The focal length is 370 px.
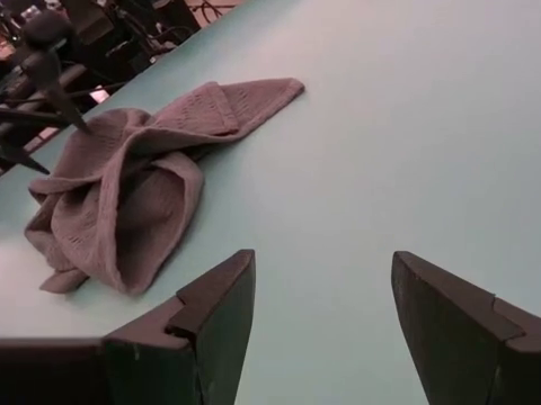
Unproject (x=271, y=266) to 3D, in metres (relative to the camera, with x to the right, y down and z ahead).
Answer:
(0.001, 0.048, 0.276)

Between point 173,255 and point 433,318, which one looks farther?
point 173,255

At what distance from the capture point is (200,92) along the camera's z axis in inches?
17.81

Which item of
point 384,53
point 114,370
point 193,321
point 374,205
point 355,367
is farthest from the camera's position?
point 384,53

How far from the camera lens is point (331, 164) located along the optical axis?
1.061 ft

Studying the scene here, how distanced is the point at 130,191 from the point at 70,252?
8.1cm

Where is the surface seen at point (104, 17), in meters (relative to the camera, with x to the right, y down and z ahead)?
(-0.281, -0.314, 0.629)

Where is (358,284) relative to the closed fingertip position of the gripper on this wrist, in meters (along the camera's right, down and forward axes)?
(0.041, 0.033, 0.121)

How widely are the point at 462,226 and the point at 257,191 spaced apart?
0.185m

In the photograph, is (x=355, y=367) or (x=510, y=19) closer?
(x=355, y=367)

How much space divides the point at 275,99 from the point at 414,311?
382 millimetres

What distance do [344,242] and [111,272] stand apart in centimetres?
20.3

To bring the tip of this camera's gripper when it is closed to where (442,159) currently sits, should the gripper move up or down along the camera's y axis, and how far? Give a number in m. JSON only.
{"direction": "up", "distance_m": 0.052}

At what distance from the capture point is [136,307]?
1.045 feet

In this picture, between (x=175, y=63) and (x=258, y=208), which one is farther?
(x=175, y=63)

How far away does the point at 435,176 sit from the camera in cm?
25.9

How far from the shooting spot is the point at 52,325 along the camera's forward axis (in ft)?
1.174

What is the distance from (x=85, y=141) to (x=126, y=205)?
0.121 m

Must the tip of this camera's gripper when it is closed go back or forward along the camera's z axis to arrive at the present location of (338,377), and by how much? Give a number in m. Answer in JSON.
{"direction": "forward", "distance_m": 0.088}

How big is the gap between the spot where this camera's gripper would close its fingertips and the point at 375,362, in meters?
0.115

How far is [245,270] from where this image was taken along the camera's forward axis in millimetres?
90

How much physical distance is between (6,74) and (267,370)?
0.352m

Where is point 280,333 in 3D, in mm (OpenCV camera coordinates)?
(6, 84, 233)

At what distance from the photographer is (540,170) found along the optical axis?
0.725 feet

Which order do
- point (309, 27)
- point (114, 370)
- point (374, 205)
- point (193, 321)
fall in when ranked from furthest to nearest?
point (309, 27) → point (374, 205) → point (193, 321) → point (114, 370)

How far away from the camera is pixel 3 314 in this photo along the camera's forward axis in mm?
416

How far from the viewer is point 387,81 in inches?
14.69
